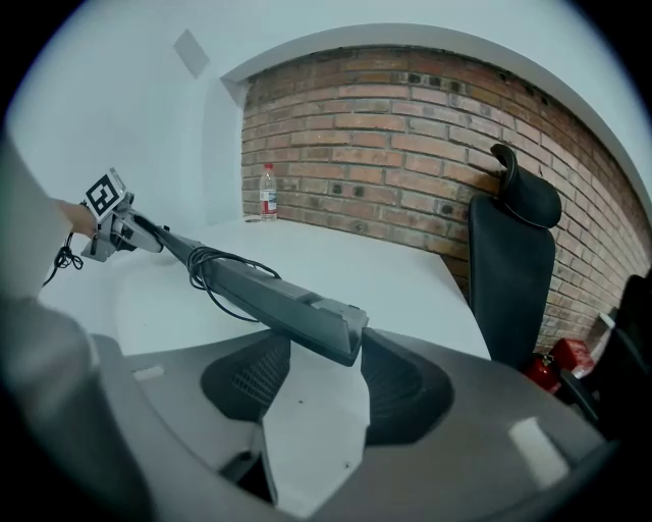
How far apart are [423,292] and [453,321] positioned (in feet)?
0.256

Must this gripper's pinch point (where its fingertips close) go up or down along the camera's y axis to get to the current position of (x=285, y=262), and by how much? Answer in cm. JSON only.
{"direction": "up", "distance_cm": 3.9}

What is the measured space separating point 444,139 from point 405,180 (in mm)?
182

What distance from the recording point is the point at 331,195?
1.730ft

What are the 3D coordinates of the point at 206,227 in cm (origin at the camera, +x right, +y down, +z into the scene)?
(-44.7, -10.5, 48.8)

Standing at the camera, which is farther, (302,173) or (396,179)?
(302,173)

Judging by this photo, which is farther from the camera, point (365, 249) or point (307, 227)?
point (307, 227)

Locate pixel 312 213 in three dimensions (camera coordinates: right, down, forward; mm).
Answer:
(-53, -164, 584)

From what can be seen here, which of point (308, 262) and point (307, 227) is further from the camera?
point (307, 227)

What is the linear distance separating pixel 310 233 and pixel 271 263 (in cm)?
22.1

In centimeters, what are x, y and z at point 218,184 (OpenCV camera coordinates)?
(-48.6, -32.6, 58.0)

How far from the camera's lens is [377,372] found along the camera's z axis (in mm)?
74

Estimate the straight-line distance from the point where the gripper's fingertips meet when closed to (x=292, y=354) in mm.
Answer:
65

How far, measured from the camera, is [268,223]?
57.7 centimetres

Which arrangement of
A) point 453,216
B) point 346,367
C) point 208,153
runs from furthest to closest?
point 208,153, point 453,216, point 346,367

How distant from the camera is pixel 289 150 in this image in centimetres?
52.3

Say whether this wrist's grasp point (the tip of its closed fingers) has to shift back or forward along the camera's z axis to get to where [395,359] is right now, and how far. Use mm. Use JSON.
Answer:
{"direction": "back", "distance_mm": 46}

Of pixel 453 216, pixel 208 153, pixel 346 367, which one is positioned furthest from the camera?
pixel 208 153

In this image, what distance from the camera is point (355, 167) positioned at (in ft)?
1.518

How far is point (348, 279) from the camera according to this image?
27.7cm

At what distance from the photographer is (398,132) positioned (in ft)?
1.209

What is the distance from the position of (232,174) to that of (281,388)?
0.829 m

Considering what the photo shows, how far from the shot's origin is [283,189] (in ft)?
1.950

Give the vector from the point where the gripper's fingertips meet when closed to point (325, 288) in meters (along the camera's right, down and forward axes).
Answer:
(0.006, 0.000, 0.144)

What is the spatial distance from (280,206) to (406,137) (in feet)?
1.745

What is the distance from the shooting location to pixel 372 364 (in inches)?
3.12

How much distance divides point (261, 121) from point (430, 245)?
0.836 m
